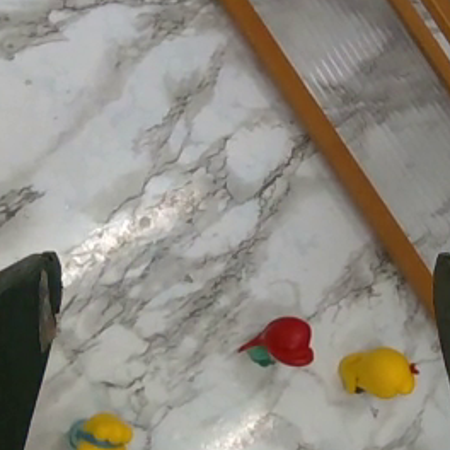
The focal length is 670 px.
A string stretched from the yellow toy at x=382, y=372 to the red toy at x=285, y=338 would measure 3 inches.
